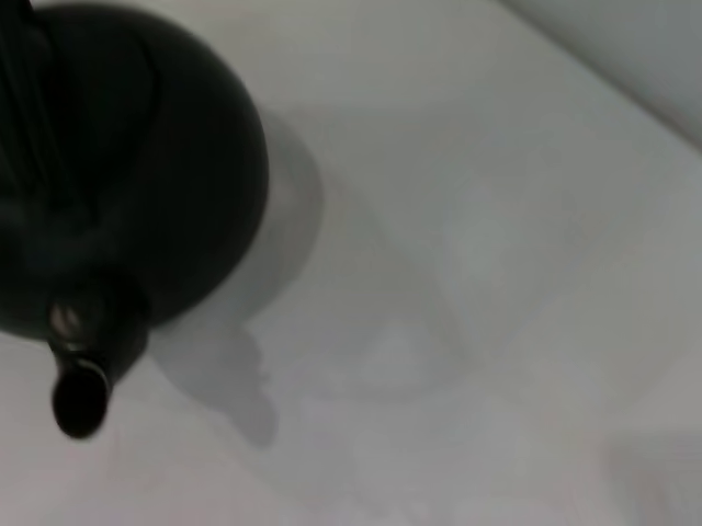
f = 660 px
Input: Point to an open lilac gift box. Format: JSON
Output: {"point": null}
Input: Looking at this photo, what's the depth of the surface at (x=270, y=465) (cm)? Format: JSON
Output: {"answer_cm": 23.3}
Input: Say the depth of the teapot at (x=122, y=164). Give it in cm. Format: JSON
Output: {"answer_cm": 19.9}
